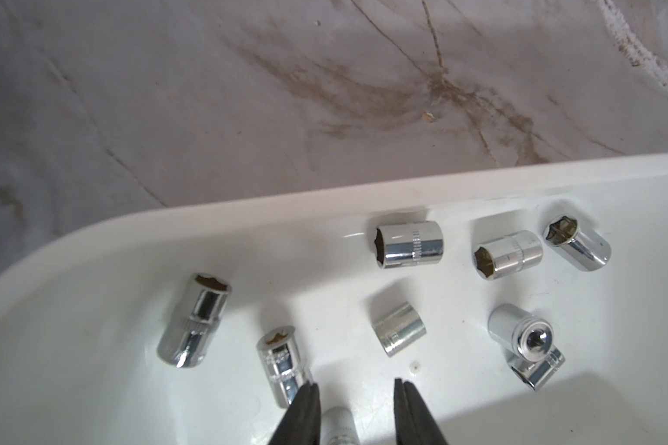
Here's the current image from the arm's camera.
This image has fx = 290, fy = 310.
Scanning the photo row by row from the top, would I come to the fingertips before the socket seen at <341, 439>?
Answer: yes
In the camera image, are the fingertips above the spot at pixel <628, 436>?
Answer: yes
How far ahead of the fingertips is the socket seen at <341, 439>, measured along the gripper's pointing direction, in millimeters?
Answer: 9 mm
